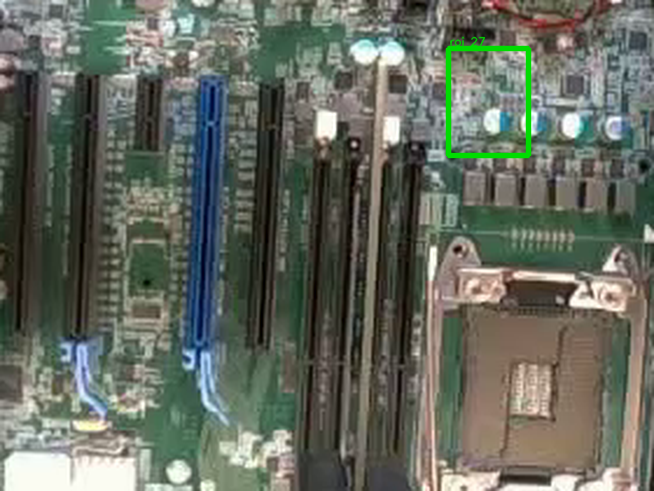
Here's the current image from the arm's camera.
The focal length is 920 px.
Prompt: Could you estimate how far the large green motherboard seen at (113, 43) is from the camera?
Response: It's roughly 31 cm from the lens.

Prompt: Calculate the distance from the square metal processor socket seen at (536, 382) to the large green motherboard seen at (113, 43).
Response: About 19 cm apart.

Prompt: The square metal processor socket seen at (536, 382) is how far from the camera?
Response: The square metal processor socket seen at (536, 382) sits about 32 cm away.

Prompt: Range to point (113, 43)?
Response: About 31 cm.

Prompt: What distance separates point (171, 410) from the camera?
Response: Maybe 32 cm.

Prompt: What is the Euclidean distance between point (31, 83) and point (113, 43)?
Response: About 3 cm apart.

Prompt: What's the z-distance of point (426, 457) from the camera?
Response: About 32 cm from the camera.

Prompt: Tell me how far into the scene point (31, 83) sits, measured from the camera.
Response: Around 30 cm.

